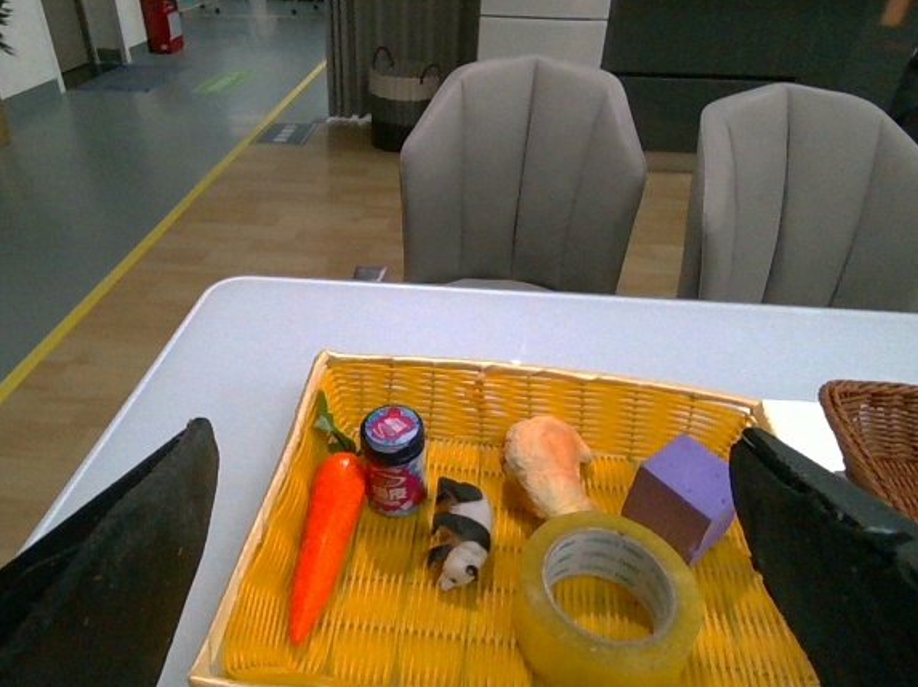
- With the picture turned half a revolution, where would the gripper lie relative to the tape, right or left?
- Right
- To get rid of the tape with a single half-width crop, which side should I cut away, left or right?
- Right
